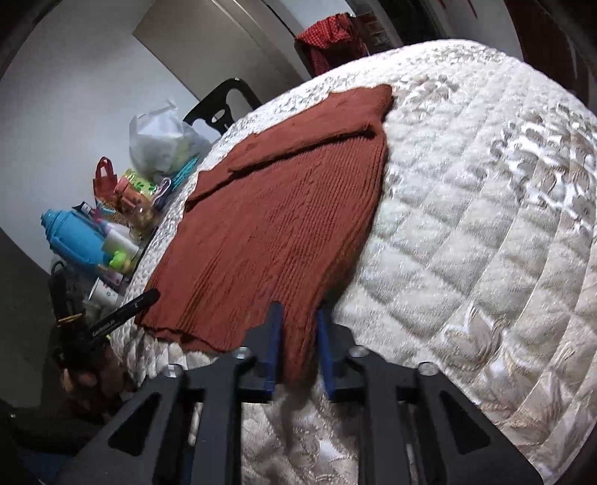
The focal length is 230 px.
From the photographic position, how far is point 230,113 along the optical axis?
850 mm

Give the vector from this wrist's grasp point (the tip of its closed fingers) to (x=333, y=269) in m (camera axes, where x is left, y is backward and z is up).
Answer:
(-0.020, -0.003, 0.025)

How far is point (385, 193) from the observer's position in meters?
0.155

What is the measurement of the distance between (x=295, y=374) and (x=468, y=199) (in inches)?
5.72

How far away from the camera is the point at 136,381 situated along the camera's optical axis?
208 mm

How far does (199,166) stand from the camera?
0.623 meters

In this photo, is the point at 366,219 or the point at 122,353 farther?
the point at 122,353

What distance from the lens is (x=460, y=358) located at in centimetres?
7.5

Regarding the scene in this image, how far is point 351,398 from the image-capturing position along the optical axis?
69mm

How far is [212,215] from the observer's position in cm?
29.1

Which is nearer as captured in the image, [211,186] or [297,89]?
[211,186]

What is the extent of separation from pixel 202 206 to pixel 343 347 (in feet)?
1.058

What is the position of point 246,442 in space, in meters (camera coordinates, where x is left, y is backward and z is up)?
(0.034, -0.113, -0.131)

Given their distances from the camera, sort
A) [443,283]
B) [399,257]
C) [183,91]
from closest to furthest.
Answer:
[443,283] < [399,257] < [183,91]

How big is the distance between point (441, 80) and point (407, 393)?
0.352 metres

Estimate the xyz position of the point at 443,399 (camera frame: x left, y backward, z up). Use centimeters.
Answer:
(-4.8, -5.2, -4.9)

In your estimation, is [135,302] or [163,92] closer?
[135,302]

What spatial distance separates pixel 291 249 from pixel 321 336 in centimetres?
7.6

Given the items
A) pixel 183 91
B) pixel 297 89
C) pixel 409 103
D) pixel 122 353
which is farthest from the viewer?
pixel 183 91

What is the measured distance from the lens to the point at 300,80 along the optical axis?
0.966 meters

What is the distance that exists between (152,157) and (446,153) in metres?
1.049

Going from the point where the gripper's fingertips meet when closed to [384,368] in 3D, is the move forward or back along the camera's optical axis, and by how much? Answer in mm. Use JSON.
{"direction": "back", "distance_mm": 60}

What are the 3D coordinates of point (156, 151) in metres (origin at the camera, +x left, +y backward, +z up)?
(0.600, -0.783, 0.426)

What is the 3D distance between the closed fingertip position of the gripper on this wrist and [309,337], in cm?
1.8

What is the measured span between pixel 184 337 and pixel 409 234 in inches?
8.03

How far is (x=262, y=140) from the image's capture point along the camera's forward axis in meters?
0.340

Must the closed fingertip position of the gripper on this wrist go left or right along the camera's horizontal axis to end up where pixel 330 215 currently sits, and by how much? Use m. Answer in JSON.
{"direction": "right", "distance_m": 0.023}
